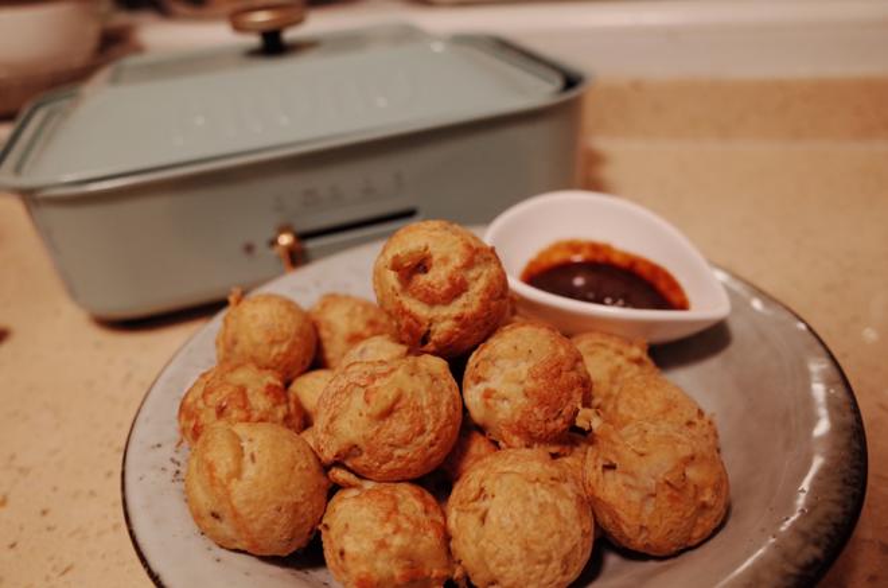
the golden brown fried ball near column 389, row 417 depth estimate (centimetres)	25.9
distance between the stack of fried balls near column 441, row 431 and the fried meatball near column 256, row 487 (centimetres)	5.3
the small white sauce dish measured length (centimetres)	9.7
